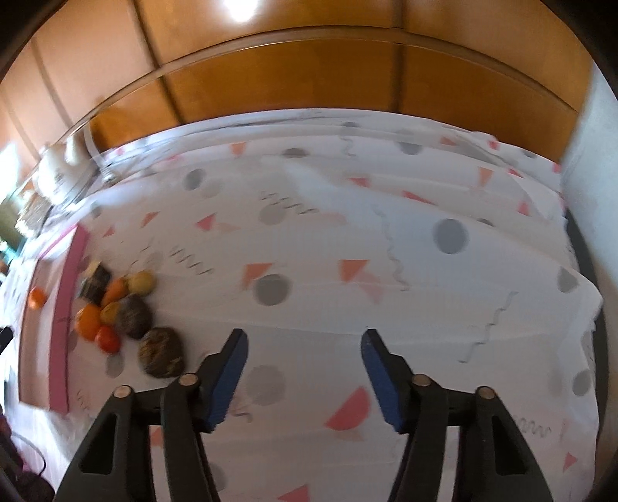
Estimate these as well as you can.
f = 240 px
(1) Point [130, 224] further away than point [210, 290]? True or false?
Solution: True
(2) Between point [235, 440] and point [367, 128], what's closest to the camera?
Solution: point [235, 440]
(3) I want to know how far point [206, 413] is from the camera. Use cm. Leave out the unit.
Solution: 6.1
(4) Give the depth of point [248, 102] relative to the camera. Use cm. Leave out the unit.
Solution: 31.6
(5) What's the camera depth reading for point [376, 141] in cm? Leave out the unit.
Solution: 23.2
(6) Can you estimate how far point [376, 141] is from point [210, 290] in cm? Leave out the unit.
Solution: 23.6
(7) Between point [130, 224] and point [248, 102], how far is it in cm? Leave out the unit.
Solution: 26.8
